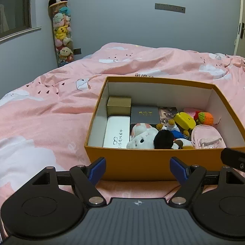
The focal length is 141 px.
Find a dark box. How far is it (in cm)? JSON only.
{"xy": [144, 114], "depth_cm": 32.3}
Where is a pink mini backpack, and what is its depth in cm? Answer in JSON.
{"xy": [208, 136], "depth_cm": 26.2}
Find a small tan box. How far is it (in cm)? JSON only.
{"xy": [118, 106], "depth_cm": 31.1}
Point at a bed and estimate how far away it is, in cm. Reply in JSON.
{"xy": [42, 117], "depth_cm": 24.3}
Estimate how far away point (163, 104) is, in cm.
35.3
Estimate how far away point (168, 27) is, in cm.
125.2
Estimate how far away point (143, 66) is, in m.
0.515
